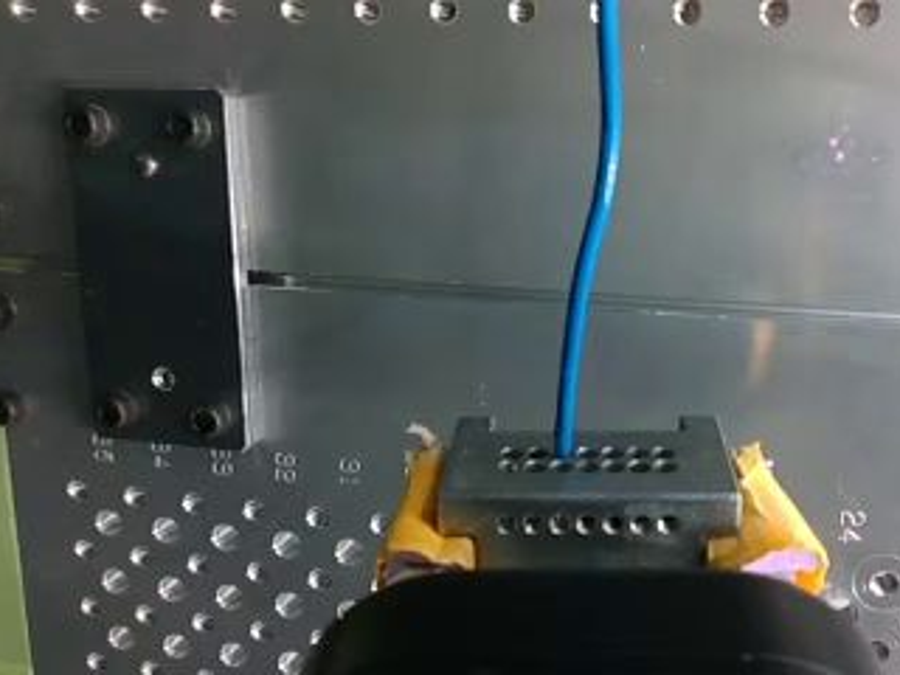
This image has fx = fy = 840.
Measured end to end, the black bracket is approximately 9.8 cm.
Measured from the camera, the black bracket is 23.5 cm away.
